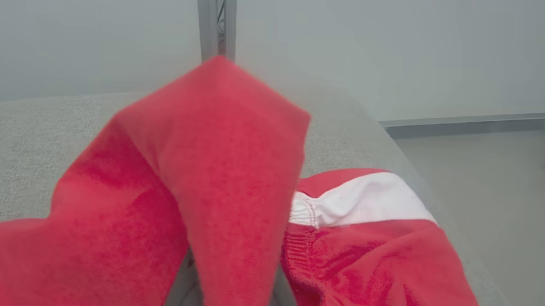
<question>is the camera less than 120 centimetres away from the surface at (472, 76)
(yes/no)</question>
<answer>Yes</answer>
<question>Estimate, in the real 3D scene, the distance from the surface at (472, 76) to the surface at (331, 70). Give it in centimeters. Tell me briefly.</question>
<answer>Going straight from the surface at (472, 76) to the surface at (331, 70) covers 35.5 centimetres.</answer>
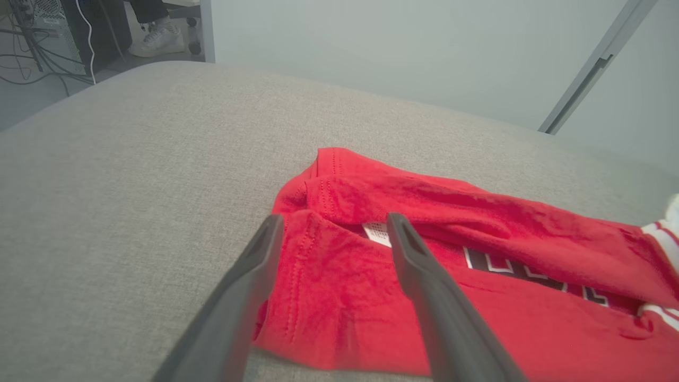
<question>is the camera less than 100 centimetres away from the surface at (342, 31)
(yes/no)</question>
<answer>Yes</answer>
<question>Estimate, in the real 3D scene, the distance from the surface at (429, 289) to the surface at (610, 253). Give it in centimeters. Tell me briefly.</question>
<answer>Going straight from the surface at (429, 289) to the surface at (610, 253) covers 21.4 centimetres.</answer>
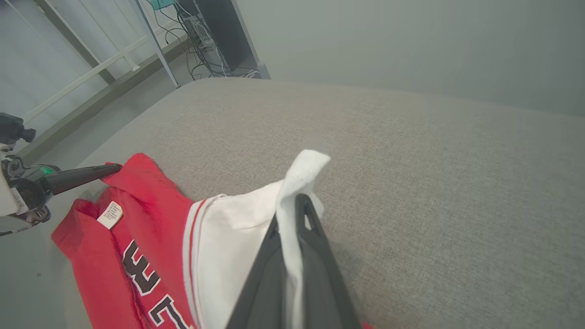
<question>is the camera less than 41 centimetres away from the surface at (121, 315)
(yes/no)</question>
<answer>Yes</answer>
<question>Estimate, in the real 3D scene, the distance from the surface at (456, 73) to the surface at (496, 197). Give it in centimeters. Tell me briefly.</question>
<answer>Going straight from the surface at (456, 73) to the surface at (496, 197) covers 40.4 centimetres.</answer>
